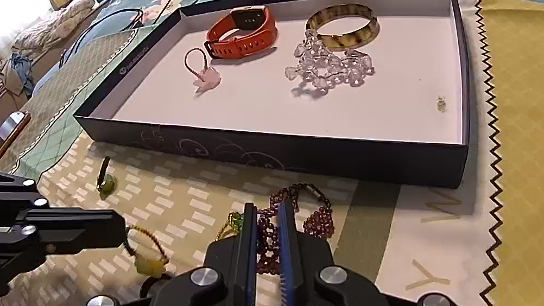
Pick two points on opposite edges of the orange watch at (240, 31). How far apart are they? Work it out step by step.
Physical size: about 6.8 cm
Endpoints: (203, 45), (274, 20)
Size in the image = sqrt((274 - 203)^2 + (45 - 20)^2) = 75 px
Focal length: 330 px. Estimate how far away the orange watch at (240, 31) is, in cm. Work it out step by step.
Depth = focal length * physical size / size in the image = 330 * 6.8 / 75 = 29.9 cm
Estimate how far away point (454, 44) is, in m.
0.214
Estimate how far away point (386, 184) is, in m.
0.159
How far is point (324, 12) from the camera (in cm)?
28.9
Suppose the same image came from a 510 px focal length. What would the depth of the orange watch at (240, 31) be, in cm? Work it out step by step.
Depth = focal length * physical size / size in the image = 510 * 6.8 / 75 = 46.2 cm
